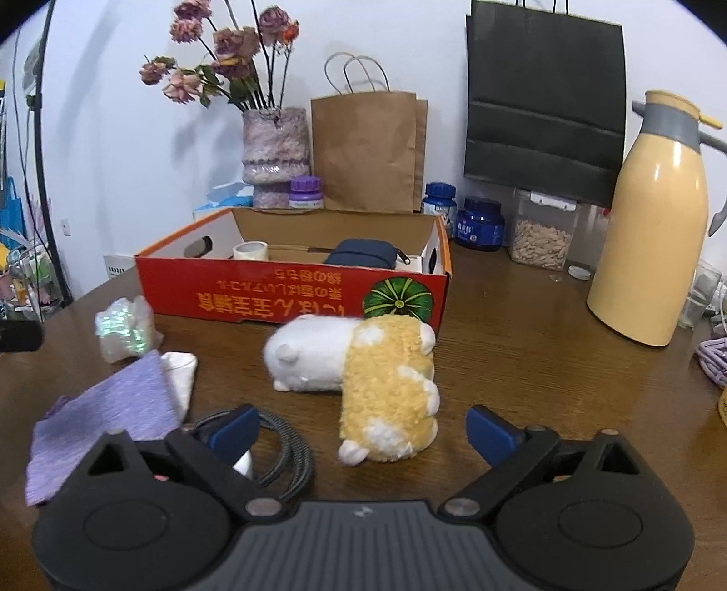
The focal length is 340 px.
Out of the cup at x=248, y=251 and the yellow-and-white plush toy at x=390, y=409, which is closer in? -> The yellow-and-white plush toy.
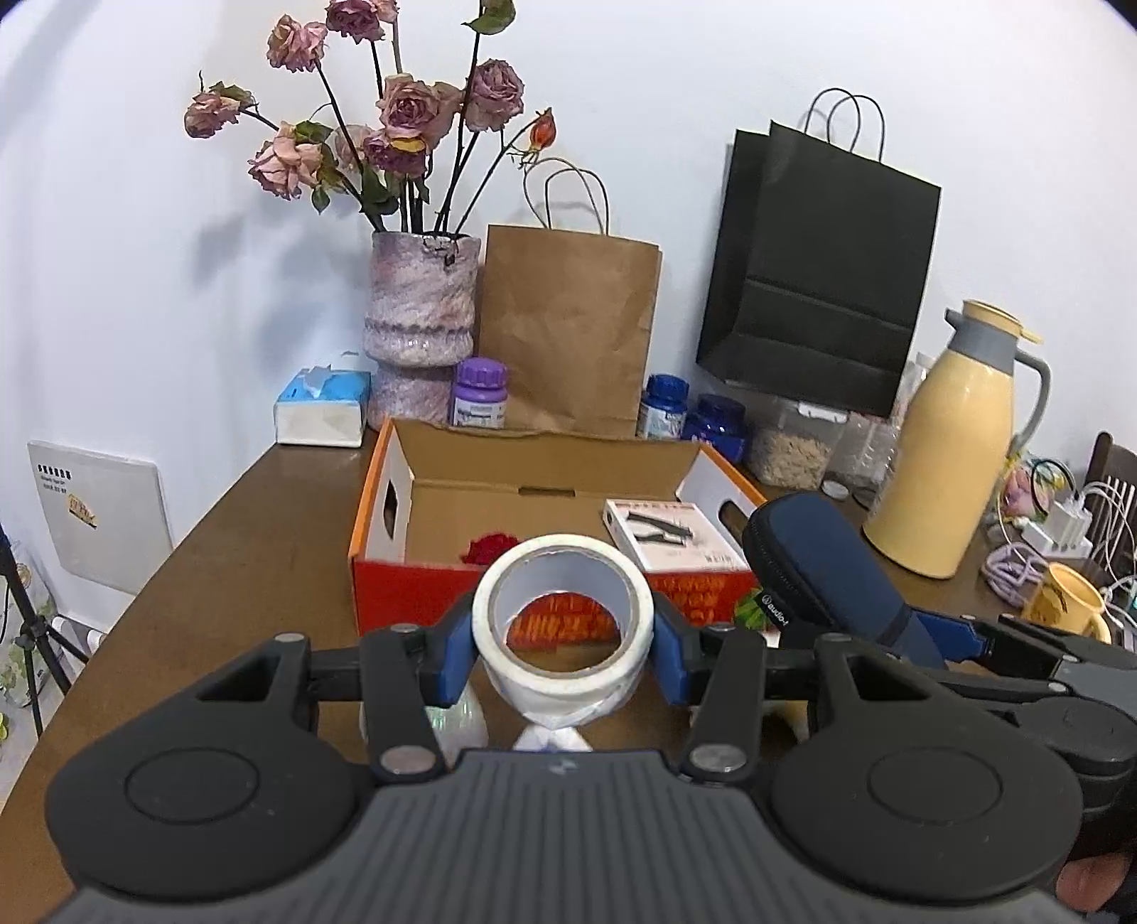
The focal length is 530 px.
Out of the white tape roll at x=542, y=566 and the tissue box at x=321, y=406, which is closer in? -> The white tape roll.
